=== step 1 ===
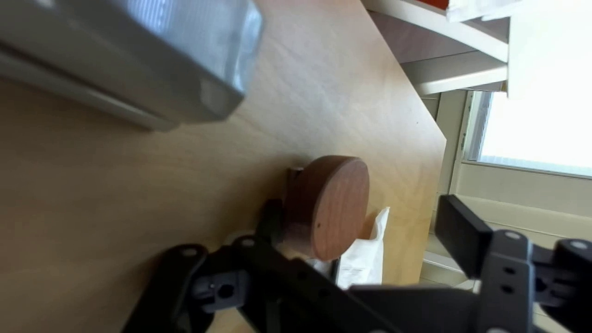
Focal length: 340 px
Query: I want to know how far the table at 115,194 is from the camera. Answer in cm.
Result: 9.8 cm.
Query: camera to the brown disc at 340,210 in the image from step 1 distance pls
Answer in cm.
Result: 16.4 cm.
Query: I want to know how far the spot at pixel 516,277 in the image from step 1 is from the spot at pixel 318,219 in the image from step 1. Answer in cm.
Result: 7.4 cm.
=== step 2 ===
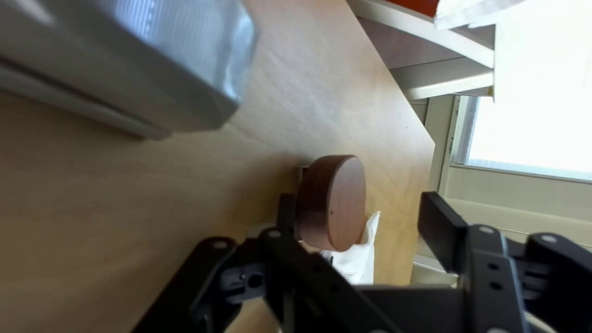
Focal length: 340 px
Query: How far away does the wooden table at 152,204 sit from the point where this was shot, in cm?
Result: 11.1 cm.
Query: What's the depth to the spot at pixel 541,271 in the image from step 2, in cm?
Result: 11.2 cm.
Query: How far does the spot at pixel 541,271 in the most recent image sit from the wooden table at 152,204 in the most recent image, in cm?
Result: 12.9 cm.
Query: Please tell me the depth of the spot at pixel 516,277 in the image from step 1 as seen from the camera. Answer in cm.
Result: 9.0 cm.
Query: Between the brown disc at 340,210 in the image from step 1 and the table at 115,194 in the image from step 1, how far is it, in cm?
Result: 9.9 cm.
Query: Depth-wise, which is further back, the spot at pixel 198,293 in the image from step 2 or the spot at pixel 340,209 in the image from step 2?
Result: The spot at pixel 340,209 in the image from step 2.
